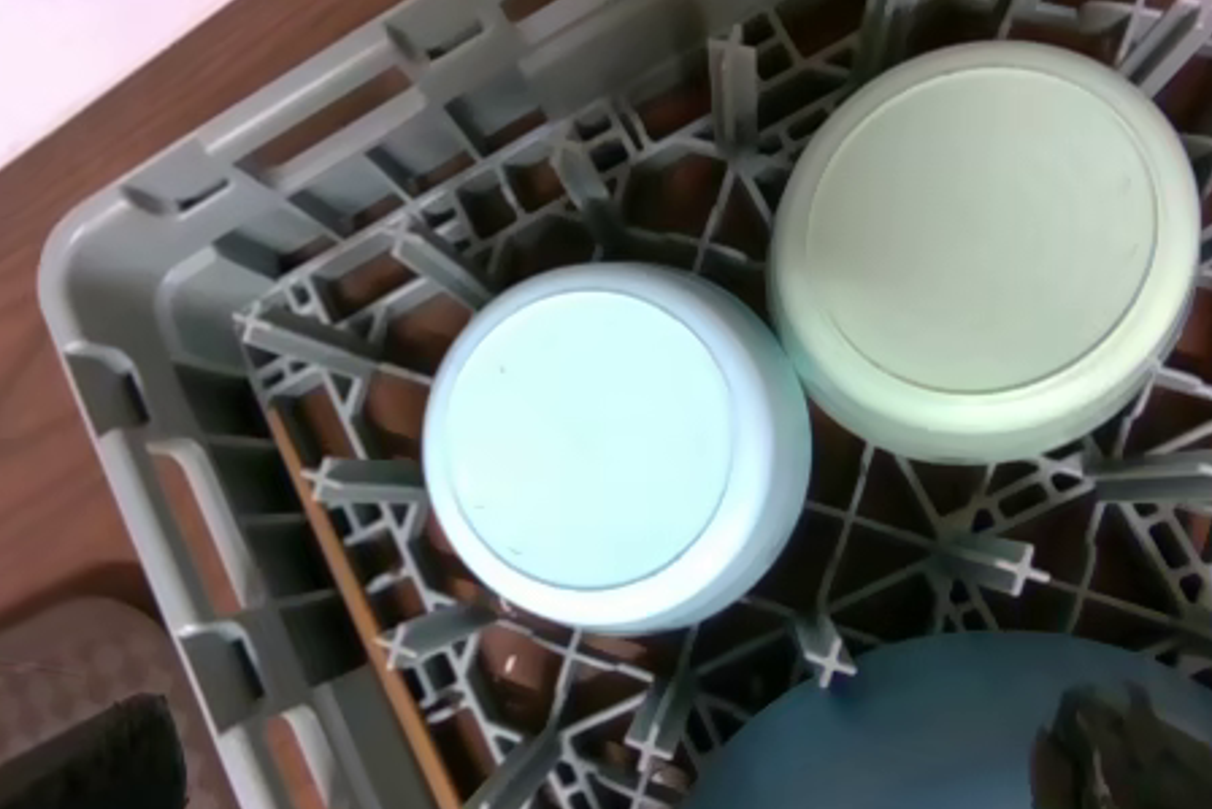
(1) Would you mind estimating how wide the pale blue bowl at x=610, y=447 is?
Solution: The pale blue bowl at x=610, y=447 measures 10.7 cm across.
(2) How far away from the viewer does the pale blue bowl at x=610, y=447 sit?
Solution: Seen from the camera, the pale blue bowl at x=610, y=447 lies at a depth of 23.2 cm.
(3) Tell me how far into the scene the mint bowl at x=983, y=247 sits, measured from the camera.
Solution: The picture puts the mint bowl at x=983, y=247 at a depth of 21.6 cm.
